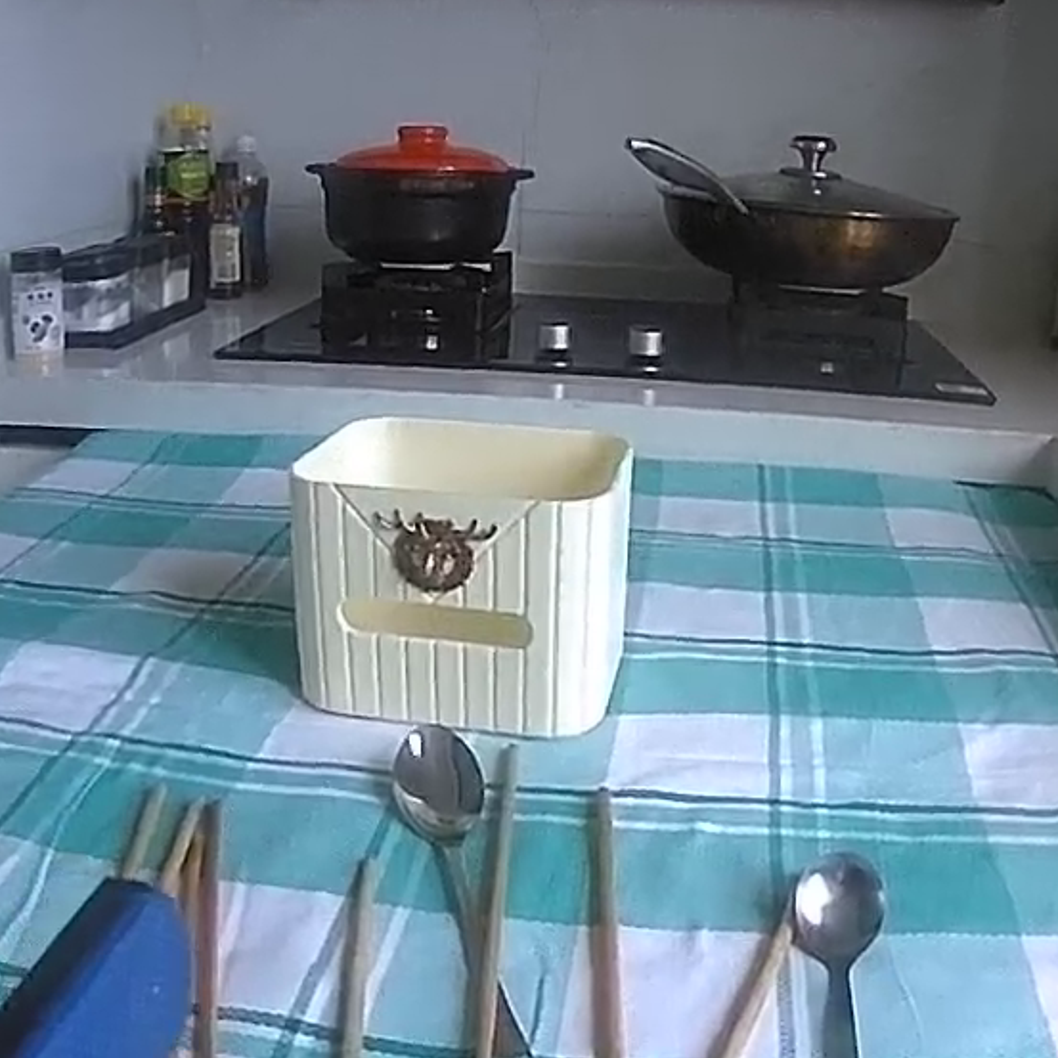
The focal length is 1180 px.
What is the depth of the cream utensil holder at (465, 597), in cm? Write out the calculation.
Real size ≈ 16.8 cm
Opposite edges: (293, 570), (628, 585)
Apparent size = √((628 - 293)² + (585 - 570)²) = 335 px
Distance = focal length · real size / apparent size = 1180 · 16.8 / 335 = 59.2 cm
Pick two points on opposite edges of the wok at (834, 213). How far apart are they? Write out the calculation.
Real size ≈ 30.1 cm
Opposite edges: (665, 216), (952, 212)
Apparent size = √((952 - 665)² + (216 - 212)²) = 287 px
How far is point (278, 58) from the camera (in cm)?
144.5
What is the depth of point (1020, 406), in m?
1.081
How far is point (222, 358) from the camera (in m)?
1.084
